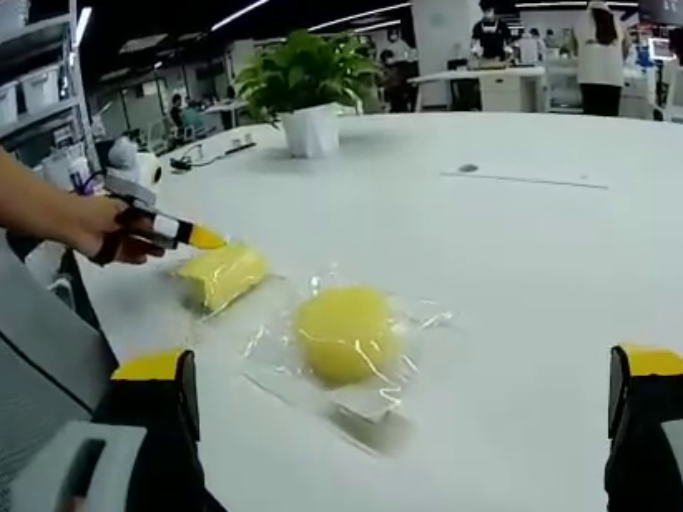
The distance from the camera to the spot at pixel (399, 133) is 37 inches.
The straight-line distance between the spot at pixel (273, 315) and the spot at pixel (196, 311) is 4 inches.
The spot at pixel (196, 311) has a depth from the camera of 15 inches.
Along the camera's viewing axis, the spot at pixel (178, 120) is 211 inches out.
From the viewpoint of this photo, the spot at pixel (359, 150) is 33 inches away.
The camera is separated from the spot at pixel (273, 315) by 14 inches.
Taking depth into account, the spot at pixel (278, 386) and the spot at pixel (680, 34) are 118 inches apart.
